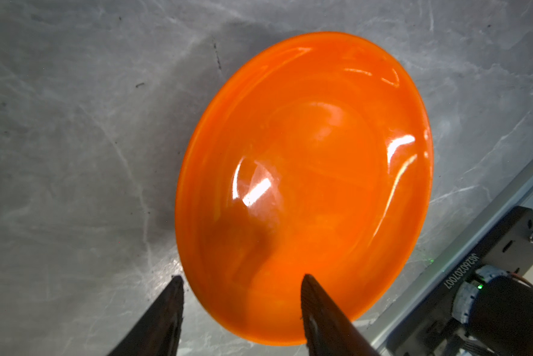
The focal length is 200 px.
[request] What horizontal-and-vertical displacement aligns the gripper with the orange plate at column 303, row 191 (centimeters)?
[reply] 3.8 centimetres to the right, 2.2 centimetres up
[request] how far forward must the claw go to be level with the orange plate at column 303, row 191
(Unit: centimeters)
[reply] 4.4 centimetres
